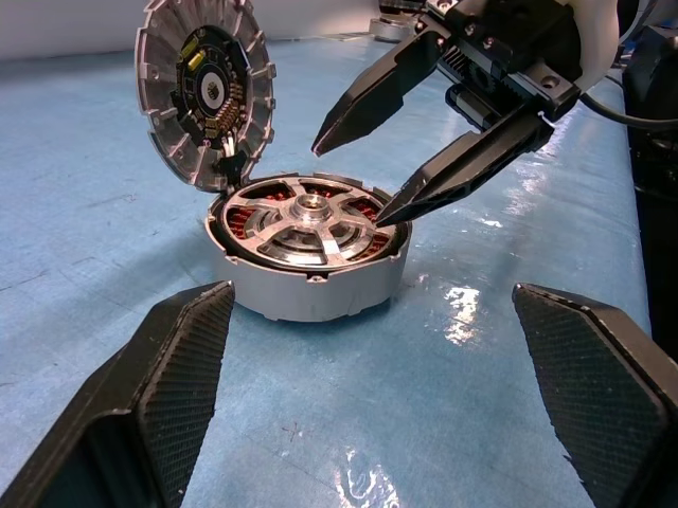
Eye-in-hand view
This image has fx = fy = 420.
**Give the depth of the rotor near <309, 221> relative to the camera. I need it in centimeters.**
19.0

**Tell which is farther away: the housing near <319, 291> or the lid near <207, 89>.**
lid

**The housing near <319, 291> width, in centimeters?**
7.9

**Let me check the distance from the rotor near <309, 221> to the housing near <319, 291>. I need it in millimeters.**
44

